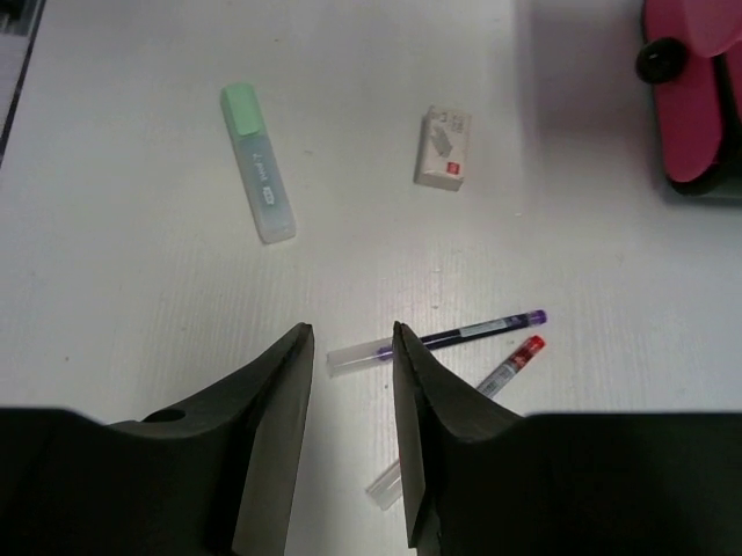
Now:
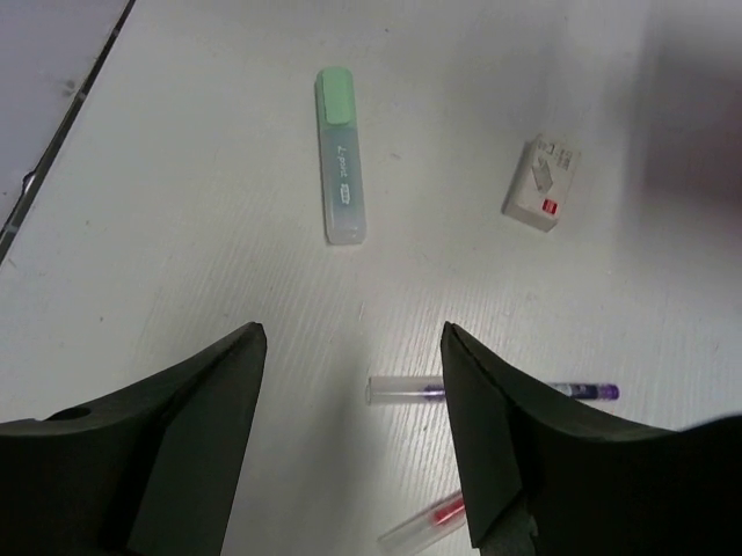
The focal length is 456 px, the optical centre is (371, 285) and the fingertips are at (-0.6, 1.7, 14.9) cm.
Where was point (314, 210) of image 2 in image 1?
[244, 216]
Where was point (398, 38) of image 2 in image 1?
[288, 46]
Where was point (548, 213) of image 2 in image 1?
[453, 174]
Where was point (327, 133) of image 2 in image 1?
[241, 144]
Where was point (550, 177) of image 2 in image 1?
[448, 142]
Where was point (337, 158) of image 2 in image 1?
[255, 164]
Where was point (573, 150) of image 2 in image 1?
[463, 114]
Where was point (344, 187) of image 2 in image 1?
[267, 190]
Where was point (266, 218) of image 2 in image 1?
[201, 233]
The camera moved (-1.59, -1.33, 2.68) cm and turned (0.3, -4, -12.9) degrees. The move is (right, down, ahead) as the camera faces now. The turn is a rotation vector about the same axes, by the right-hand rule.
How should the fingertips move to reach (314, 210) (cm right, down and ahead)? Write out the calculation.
In image 1: (244, 216)
Lens distortion: small
Corrected for the turn = (244, 216) rotated by (-0.3, 4, 12.9) degrees = (295, 197)
Parallax in x = 295 - 314 = -19 px
Pixels from centre = 295 - 371 = -76 px
Depth = (focal length * move right - pixels from centre * move ahead) / parallax = (456 * (-1.59) - (-76) * 2.68) / (-19) = (-725.04 - (-203.68)) / (-19) = -521.36 / (-19) = 27.4 cm
Right of the camera = (x - centre x) * depth / focal length = (314 - 371) * 27.4 / 456 = -3.4 cm
Down from the camera = (y - centre y) * depth / focal length = (210 - 285) * 27.4 / 456 = -4.5 cm
Offset = (right, down, depth) - fingertips = (-3.4, -4.5, 27.4) - (-0.6, 1.7, 14.9) = (-2.8, -6.2, 12.5) cm
Between the fingers? no
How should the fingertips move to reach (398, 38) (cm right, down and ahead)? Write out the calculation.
In image 1: (288, 46)
Lens distortion: small
Corrected for the turn = (288, 46) rotated by (-0.3, 4, 12.9) degrees = (375, 42)
Parallax in x = 375 - 398 = -23 px
Pixels from centre = 375 - 371 = 4 px
Depth = (focal length * move right - pixels from centre * move ahead) / parallax = (456 * (-1.59) - 4 * 2.68) / (-23) = (-725.04 - 10.72) / (-23) = -735.76 / (-23) = 32.0 cm
Right of the camera ~ 1.9 cm
Down from the camera ~ -17.5 cm
Offset = (right, down, depth) - fingertips = (1.9, -17.5, 32.0) - (-0.6, 1.7, 14.9) = (2.5, -19.2, 17.1) cm
Between the fingers? no
